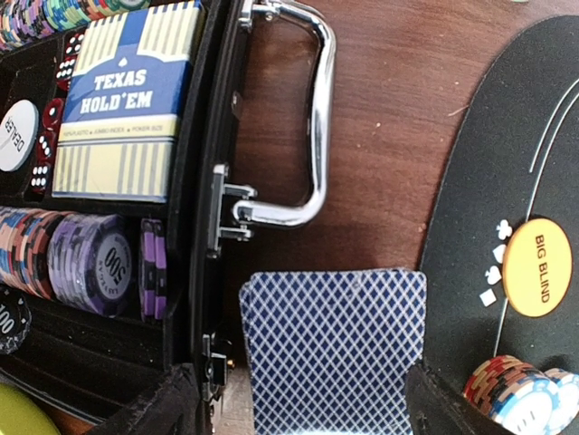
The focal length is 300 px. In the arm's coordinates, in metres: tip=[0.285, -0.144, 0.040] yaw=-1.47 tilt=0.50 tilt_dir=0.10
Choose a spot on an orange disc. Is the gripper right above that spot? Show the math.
Orange disc: pixel (537, 267)
Spot straight below the gripper: (301, 377)
Offset right in the picture ≈ 0.116 m
Offset up in the picture ≈ 0.034 m
Picture right, in the arm's axes = (cos(yaw), sin(yaw)) = (cos(-1.47), sin(-1.47)) = (0.101, -0.995)
Picture up, in the arm's axes = (-sin(yaw), cos(yaw)) = (0.995, 0.101)
Move = offset right × picture right + offset up × picture up = 0.116 × (0.101, -0.995) + 0.034 × (0.995, 0.101) = (0.046, -0.112) m
New position = tip + move = (0.285, -0.144) + (0.046, -0.112) = (0.331, -0.256) m
Distance to move = √(0.046² + (-0.112)²) = 0.121 m
Lined up (within 0.02 m)? 0.121 ≥ 0.02, so no
